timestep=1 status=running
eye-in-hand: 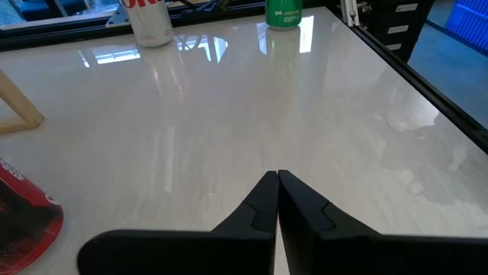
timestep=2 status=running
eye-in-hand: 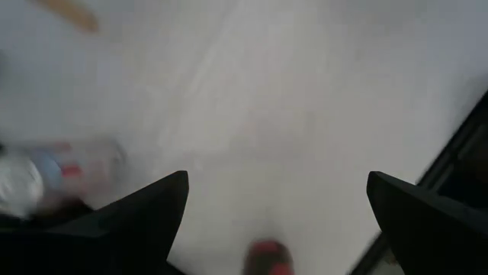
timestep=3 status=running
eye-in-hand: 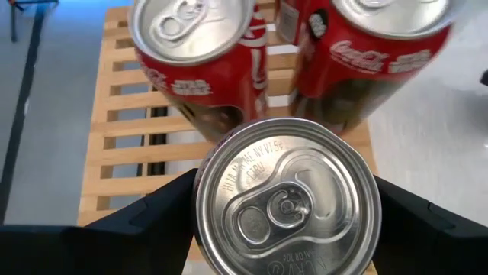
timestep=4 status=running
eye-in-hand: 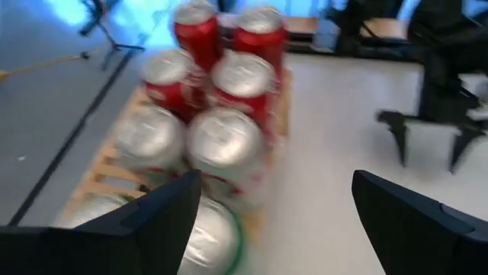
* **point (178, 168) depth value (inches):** 8.7
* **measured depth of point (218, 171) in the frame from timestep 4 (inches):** 7.7
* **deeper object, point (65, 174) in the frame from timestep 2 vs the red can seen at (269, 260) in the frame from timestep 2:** red can seen at (269, 260) in the frame from timestep 2
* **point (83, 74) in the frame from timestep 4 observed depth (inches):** 81.5
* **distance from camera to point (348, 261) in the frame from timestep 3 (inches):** 3.0
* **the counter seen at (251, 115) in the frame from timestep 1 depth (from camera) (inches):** 11.3
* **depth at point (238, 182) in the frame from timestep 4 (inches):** 8.4
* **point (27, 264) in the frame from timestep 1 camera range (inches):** 7.1
